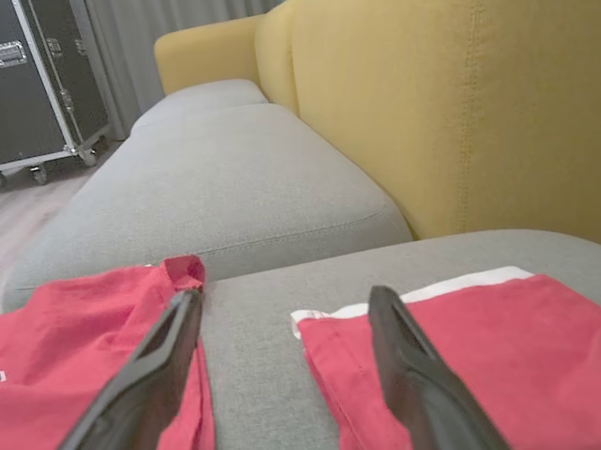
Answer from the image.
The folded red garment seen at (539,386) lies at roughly 6 inches from the camera.
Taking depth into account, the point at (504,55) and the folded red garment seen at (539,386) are 15 inches apart.
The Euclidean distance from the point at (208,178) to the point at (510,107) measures 16 inches.
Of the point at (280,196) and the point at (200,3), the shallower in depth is the point at (280,196).
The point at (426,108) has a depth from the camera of 20 inches.
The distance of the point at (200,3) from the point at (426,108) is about 122 inches.
